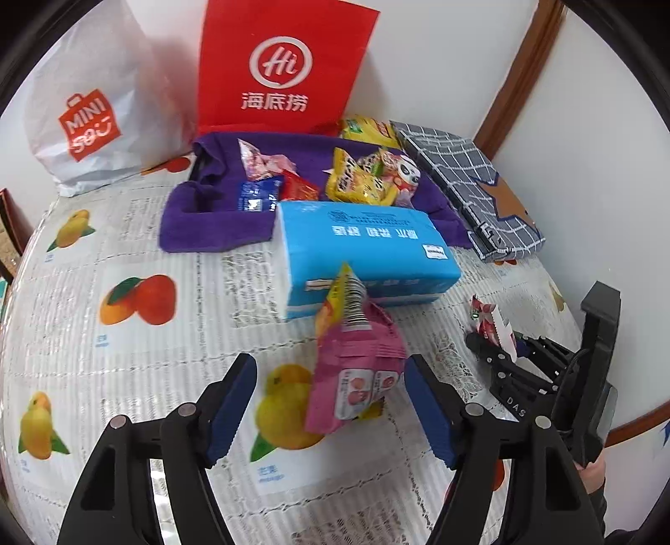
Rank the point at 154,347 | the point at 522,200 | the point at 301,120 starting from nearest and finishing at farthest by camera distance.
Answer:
the point at 154,347 < the point at 301,120 < the point at 522,200

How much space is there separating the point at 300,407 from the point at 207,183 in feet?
0.865

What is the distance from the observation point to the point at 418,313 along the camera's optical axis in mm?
247

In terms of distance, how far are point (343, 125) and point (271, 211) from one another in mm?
285

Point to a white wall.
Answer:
(440,63)

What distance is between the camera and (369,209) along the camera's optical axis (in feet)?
0.729

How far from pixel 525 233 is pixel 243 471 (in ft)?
1.816

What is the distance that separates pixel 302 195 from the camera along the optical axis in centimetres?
26.1

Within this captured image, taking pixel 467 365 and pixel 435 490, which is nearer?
pixel 435 490

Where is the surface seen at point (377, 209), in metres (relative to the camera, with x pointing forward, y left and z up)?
(0.226, -0.044, 0.075)

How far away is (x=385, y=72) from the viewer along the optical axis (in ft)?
1.223

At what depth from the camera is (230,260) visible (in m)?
0.229

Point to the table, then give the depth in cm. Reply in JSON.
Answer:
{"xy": [126, 356], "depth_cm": 15.3}

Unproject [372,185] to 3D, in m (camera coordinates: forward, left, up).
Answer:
(0.259, -0.045, 0.114)

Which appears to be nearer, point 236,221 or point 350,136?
point 236,221

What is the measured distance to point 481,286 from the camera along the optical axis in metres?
0.296

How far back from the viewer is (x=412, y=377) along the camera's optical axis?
0.330 ft

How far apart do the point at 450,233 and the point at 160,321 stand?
1.115 feet

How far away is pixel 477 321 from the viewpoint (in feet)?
0.796
